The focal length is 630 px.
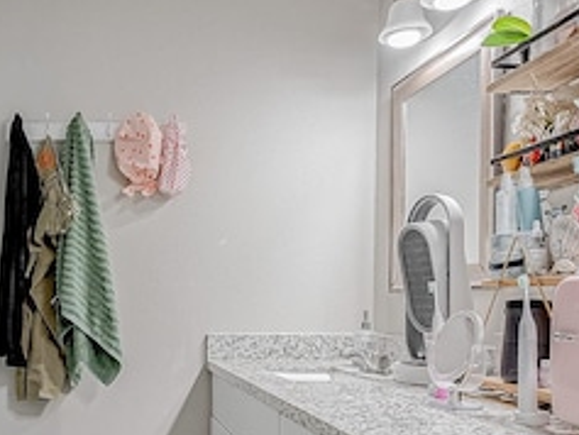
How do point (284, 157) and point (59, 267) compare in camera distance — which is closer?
point (59, 267)

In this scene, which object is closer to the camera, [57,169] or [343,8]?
[57,169]

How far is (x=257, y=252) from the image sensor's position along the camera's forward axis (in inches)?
97.1

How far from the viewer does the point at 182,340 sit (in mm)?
2336

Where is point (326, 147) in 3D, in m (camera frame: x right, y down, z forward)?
(0.10, -0.25, 2.59)

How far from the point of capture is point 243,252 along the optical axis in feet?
8.03

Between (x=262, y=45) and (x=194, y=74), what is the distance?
28 cm

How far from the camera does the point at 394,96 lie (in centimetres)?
253

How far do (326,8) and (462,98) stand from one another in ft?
2.53

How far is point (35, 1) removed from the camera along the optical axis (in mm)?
2328

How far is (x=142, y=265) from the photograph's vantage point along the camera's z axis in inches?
91.4

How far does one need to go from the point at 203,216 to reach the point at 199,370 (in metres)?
0.58

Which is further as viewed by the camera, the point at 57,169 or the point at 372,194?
the point at 372,194

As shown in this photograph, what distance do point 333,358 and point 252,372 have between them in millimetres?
538

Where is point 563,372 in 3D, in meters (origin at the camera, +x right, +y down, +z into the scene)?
(0.42, 0.26, 1.18)

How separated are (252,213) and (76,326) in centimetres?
79

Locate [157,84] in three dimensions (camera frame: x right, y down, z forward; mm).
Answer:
(-511, -500, 2422)

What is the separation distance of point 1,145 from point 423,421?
1761mm

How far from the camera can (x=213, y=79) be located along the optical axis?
249cm

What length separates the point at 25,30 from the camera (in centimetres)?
230

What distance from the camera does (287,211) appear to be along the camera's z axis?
252 centimetres
